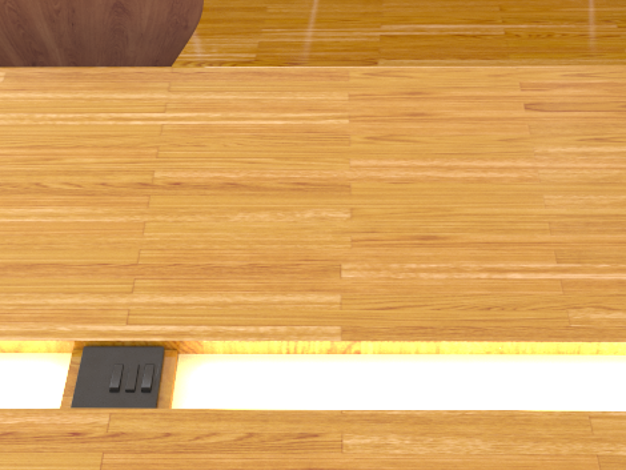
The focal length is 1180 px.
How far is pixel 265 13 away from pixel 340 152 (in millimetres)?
1411

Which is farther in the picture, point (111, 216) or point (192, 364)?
point (111, 216)

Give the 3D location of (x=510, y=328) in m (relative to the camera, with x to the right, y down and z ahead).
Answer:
(0.22, 0.10, 1.33)

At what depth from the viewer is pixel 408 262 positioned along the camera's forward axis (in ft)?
4.60

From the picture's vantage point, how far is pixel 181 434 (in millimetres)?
1229

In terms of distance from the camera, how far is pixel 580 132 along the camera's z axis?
158cm

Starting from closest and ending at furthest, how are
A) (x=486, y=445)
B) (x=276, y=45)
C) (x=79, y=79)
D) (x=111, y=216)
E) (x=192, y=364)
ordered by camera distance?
1. (x=486, y=445)
2. (x=192, y=364)
3. (x=111, y=216)
4. (x=79, y=79)
5. (x=276, y=45)

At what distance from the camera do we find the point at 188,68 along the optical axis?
1693 mm

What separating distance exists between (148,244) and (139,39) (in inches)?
19.8

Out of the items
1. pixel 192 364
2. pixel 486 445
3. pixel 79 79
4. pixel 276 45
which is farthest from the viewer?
pixel 276 45

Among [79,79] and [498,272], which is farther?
[79,79]

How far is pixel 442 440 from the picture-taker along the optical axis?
4.01 ft

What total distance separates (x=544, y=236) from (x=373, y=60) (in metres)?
1.37

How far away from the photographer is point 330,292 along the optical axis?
4.50 ft

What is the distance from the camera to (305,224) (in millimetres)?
1452

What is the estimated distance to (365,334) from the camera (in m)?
1.32

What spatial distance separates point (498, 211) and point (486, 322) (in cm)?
19

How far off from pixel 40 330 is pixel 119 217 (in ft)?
0.64

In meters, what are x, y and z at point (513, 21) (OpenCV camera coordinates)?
(0.49, -0.52, 2.84)

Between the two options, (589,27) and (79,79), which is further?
(589,27)

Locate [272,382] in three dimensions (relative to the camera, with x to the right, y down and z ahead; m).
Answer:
(-0.04, 0.16, 1.30)

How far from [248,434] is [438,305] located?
27 centimetres

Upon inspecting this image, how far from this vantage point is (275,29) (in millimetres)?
2832
